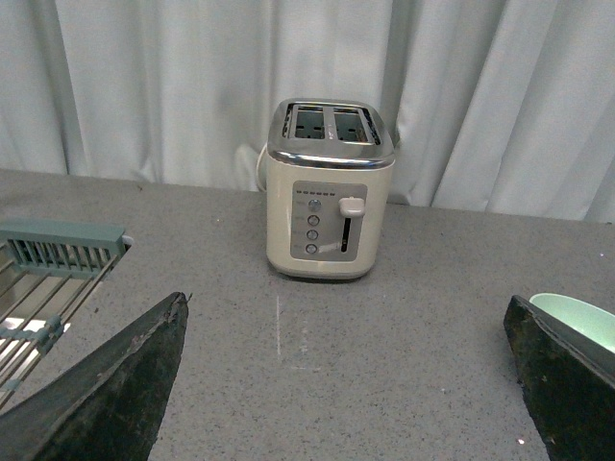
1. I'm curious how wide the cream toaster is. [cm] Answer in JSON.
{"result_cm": 14.2}
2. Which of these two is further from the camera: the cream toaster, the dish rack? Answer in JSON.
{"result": "dish rack"}
